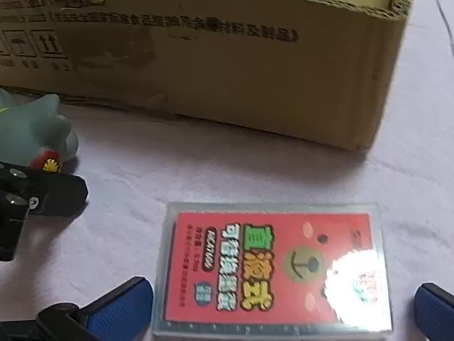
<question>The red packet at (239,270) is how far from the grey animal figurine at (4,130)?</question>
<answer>115 mm</answer>
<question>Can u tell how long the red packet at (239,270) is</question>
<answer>86 mm</answer>
